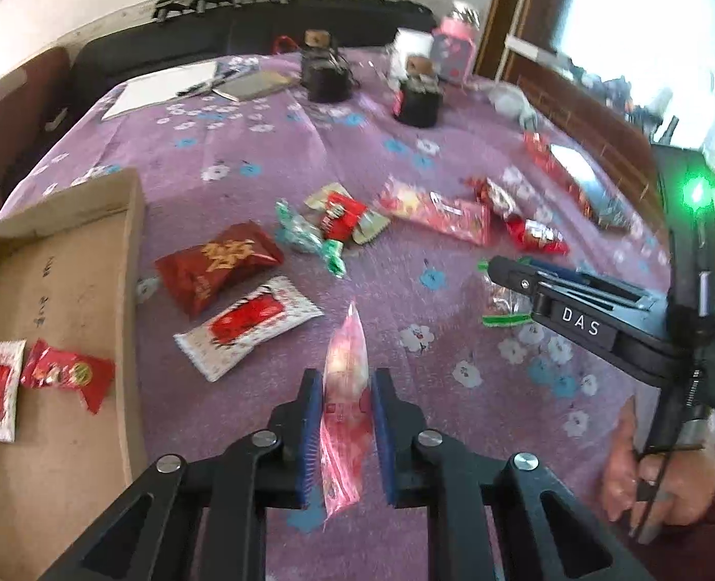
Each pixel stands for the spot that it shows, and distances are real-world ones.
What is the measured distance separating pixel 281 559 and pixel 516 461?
0.12 metres

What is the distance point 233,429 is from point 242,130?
303 millimetres

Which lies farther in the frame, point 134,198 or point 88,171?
point 88,171

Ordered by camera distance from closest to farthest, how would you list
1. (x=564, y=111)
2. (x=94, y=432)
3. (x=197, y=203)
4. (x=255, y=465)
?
(x=255, y=465) → (x=94, y=432) → (x=197, y=203) → (x=564, y=111)

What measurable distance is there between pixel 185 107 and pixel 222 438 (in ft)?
1.42

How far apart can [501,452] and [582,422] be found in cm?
7.3

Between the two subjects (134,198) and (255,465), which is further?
(134,198)

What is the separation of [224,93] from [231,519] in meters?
0.49

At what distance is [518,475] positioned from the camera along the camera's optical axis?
0.202ft

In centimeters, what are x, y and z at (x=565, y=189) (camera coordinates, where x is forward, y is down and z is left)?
(33.7, -13.2, -27.3)

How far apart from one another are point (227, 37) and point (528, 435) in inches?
61.24

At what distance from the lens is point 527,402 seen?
168 millimetres

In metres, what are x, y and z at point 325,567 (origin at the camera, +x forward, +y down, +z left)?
(0.104, 0.128, 0.013)

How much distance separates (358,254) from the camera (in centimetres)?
21.7

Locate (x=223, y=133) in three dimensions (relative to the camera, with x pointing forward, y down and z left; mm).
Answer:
(296, -173, 145)

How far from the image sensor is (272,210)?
23.2 cm

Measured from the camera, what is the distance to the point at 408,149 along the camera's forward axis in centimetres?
31.2

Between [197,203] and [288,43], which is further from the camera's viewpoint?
[288,43]

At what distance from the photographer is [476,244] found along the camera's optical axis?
242 mm

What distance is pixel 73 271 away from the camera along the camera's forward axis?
169mm

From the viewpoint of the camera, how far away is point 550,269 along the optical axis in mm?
193

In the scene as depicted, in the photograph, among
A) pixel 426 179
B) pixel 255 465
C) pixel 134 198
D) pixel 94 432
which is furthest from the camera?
pixel 426 179

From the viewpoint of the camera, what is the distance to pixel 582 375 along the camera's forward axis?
0.602 feet
